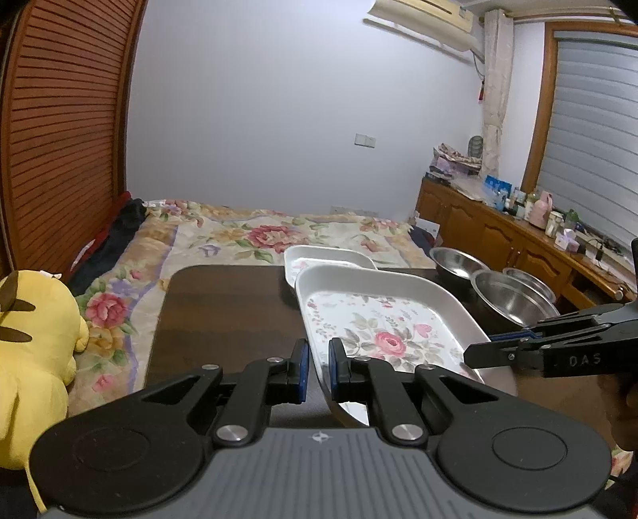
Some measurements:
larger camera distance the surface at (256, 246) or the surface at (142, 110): surface at (142, 110)
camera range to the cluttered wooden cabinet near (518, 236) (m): 1.4
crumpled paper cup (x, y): no crumpled paper cup in view
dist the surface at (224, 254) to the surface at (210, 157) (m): 1.2
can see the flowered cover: true
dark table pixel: (223, 311)
